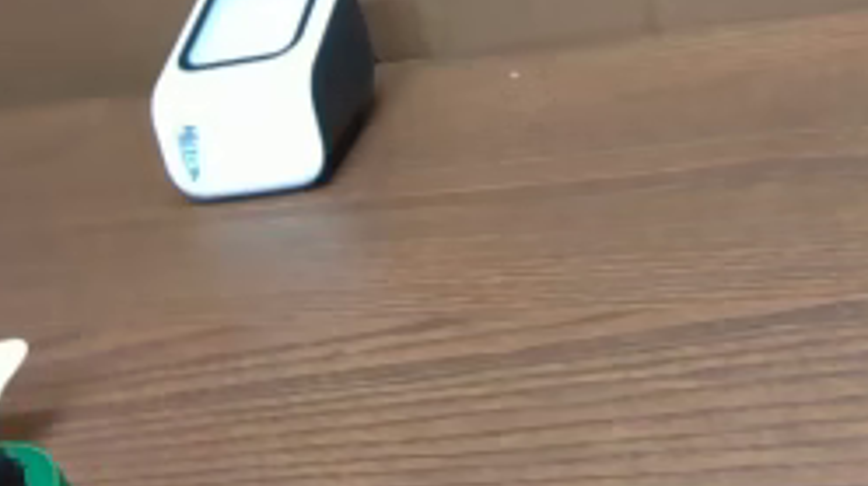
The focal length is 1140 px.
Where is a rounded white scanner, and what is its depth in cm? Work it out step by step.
Pixel: (267, 78)
Endpoints: (151, 100), (371, 56)
Size in pixels = sqrt((371 - 151)^2 + (100 - 56)^2) = 224 px
Physical size ≈ 11.8 cm
Depth = focal length * physical size / size in pixels = 1140 * 11.8 / 224 = 60.1 cm
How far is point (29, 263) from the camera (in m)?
0.578
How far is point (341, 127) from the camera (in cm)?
60.1
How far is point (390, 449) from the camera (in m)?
0.389
